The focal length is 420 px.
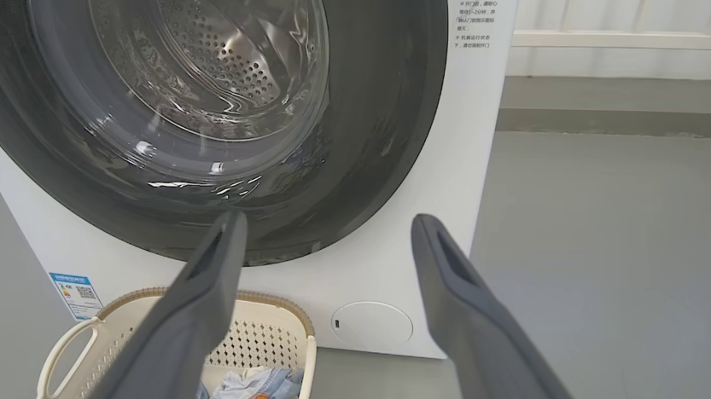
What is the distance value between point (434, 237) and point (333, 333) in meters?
0.528

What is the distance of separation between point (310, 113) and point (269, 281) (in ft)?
0.796

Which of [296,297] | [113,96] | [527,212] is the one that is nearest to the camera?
[113,96]

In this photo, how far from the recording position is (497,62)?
0.356 m

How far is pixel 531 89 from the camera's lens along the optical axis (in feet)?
4.123

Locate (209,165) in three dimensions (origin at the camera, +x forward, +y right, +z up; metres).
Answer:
(0.466, -0.164, 0.038)

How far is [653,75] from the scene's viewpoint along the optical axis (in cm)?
130.5

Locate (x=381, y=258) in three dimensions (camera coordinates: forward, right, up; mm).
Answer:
(505, 28, -67)

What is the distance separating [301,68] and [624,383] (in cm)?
58.7

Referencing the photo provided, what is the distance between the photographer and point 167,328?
0.073 metres

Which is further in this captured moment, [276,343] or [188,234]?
[276,343]

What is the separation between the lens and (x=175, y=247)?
1.547 feet

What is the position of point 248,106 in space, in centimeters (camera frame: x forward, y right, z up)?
(44.6, -11.5, 10.1)

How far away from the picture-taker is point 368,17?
0.311 metres

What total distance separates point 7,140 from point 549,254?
0.834 meters

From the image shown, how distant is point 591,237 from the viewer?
0.850 m

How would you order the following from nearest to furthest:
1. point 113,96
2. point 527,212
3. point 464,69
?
point 464,69 → point 113,96 → point 527,212

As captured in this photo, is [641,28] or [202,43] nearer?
[202,43]

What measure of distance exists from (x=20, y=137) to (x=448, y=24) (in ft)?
1.427

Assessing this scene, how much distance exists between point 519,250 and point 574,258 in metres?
0.090

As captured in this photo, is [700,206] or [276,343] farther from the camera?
[700,206]

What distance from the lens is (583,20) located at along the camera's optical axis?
1154mm

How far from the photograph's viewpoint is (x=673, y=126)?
116.4cm
